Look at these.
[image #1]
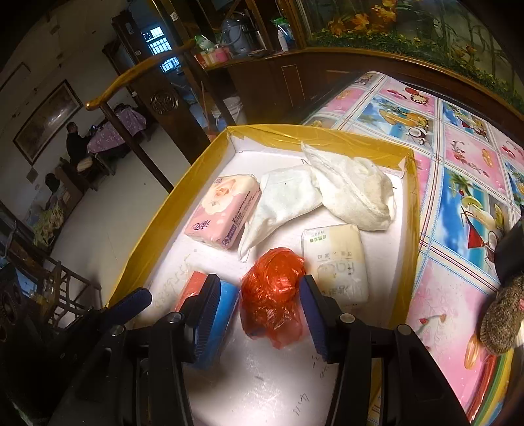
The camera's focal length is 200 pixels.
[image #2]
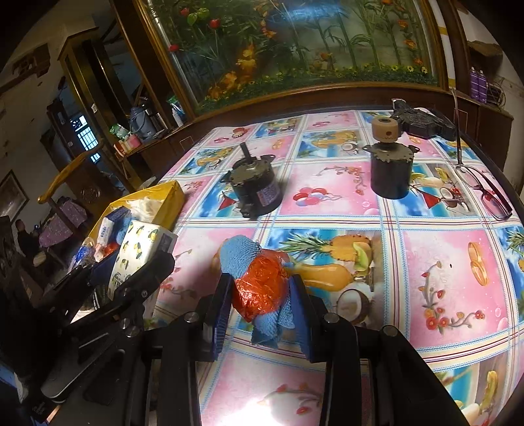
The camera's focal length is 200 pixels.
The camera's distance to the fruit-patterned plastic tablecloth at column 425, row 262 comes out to 14.3 cm.
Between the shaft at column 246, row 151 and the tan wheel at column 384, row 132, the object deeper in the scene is the shaft.
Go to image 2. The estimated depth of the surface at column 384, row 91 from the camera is 79.1 cm.
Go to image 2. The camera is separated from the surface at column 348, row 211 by 22.4 cm.
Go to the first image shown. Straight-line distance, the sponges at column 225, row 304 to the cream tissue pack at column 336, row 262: 9.2 cm.
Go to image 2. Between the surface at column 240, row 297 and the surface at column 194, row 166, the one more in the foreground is the surface at column 240, row 297.
